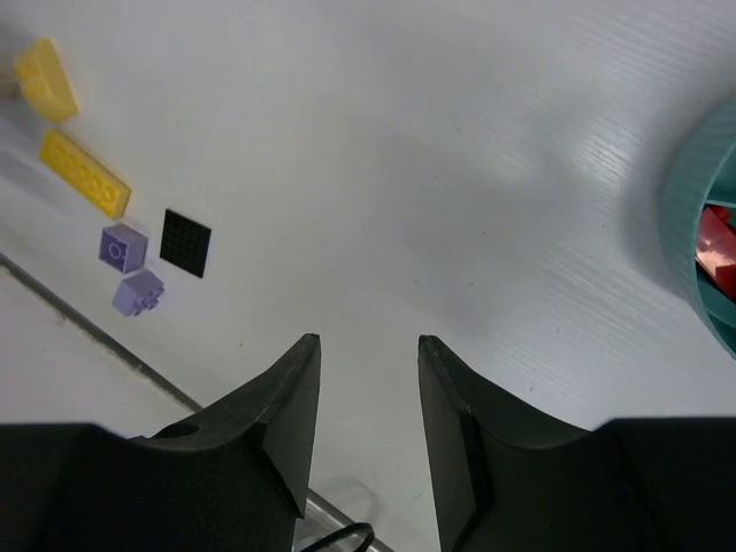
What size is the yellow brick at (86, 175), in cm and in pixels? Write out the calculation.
Physical span ≈ 9.7 cm
Opposite edges: (44, 140), (124, 207)
Apparent span = √((124 - 44)² + (207 - 140)²) = 104 px
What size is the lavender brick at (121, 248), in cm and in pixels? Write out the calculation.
Physical span ≈ 3.9 cm
Opposite edges: (111, 266), (133, 229)
Apparent span = √((133 - 111)² + (266 - 229)²) = 43 px
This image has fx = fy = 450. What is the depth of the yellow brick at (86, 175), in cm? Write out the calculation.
Depth = focal length · physical span / apparent span = 450 · 9.7 / 104 = 42.0 cm
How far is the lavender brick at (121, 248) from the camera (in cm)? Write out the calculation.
Depth = focal length · physical span / apparent span = 450 · 3.9 / 43 = 40.8 cm
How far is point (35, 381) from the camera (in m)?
0.53
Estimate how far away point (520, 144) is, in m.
0.28
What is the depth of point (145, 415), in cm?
47.3
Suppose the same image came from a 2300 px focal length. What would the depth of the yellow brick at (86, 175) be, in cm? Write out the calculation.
Depth = focal length · physical span / apparent span = 2300 · 9.7 / 104 = 214.5 cm
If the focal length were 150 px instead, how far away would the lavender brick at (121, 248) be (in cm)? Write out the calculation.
Depth = focal length · physical span / apparent span = 150 · 3.9 / 43 = 13.6 cm
